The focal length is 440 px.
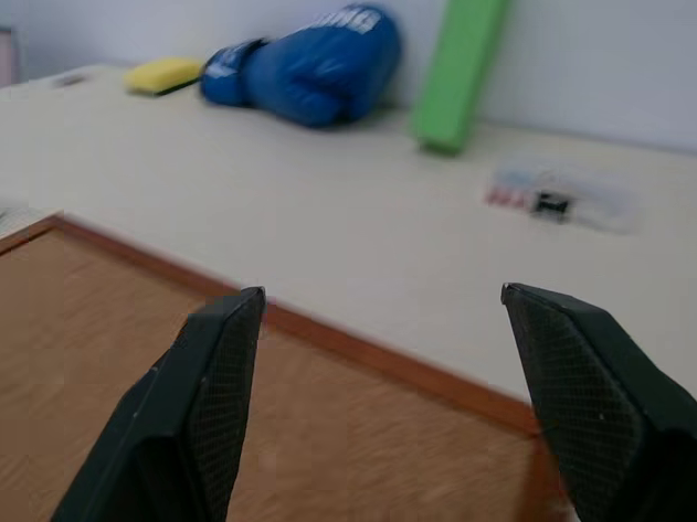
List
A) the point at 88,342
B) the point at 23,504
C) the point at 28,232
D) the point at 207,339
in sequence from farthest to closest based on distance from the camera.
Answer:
the point at 28,232 > the point at 88,342 > the point at 23,504 > the point at 207,339

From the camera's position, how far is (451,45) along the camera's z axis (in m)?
0.450

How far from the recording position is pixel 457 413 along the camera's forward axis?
202 millimetres

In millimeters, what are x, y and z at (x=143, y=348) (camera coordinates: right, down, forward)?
(-111, 47, 233)

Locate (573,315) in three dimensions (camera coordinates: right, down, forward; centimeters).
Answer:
(4.0, 1.0, 7.8)

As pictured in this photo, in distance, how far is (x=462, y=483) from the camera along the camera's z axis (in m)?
0.176

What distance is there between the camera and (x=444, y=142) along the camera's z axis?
45.2 cm

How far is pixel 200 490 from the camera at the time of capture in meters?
0.063

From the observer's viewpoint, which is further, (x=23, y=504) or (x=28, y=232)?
(x=28, y=232)

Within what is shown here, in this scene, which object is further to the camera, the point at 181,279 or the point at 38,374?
the point at 181,279

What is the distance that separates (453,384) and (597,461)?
0.151 m

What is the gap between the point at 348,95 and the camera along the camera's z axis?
1.616 feet

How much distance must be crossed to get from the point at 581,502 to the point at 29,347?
268 millimetres

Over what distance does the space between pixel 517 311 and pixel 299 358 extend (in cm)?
14.8

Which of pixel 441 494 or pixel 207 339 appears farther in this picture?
pixel 441 494

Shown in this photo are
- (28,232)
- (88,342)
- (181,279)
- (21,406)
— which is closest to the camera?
(21,406)

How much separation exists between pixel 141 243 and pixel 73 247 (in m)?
0.047

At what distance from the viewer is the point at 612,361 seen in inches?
2.63

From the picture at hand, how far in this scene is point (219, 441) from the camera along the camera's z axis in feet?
0.228

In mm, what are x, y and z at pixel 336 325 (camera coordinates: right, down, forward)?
(-7, 38, 258)

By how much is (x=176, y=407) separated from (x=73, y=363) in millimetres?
207

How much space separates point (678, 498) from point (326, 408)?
0.524 feet

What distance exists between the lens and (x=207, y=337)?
7.2cm
